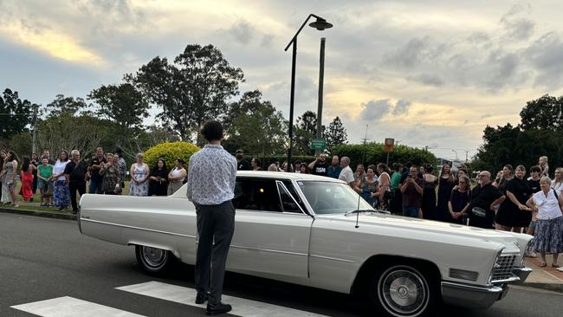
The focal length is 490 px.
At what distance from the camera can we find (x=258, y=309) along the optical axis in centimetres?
522

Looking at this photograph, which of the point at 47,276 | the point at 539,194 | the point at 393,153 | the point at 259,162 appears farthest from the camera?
the point at 393,153

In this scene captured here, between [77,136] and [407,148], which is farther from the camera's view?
[77,136]

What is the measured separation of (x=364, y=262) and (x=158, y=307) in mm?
2194

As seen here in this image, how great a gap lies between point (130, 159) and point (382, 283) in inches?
2581

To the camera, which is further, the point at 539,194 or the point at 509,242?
the point at 539,194

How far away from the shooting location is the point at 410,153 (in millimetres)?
32875

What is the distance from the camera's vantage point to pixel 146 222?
635 centimetres

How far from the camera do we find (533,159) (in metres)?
61.6

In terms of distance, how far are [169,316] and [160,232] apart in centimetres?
155

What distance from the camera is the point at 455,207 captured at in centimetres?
977

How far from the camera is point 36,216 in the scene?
13562 mm

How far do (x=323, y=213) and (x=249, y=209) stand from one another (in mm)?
902

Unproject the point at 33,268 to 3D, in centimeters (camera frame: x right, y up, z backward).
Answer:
(-344, -152, -683)

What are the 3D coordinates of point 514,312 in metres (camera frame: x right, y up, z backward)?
(2.70, -1.78, -5.71)

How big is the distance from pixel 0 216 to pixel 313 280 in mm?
11313

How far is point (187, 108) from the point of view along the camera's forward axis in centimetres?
6275

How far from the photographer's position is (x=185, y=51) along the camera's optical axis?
6347 centimetres

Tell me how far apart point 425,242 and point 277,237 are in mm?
1572

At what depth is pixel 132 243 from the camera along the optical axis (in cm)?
652

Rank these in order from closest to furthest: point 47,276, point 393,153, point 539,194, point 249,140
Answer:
point 47,276 → point 539,194 → point 393,153 → point 249,140

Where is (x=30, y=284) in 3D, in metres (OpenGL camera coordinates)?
(-3.03, -1.52, -5.95)

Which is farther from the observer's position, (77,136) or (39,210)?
(77,136)
